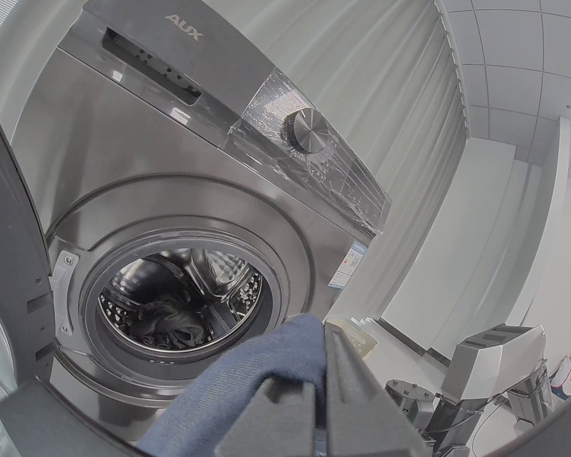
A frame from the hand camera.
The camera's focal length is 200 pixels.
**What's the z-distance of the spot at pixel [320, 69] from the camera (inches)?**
28.2 in.

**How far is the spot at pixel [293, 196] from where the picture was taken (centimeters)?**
27.7 cm.

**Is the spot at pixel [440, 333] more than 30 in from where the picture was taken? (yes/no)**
Yes.

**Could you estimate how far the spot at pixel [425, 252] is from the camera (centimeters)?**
209.8 cm.

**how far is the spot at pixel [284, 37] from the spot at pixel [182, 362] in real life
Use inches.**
40.8 in.

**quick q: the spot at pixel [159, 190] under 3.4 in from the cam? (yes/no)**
No.

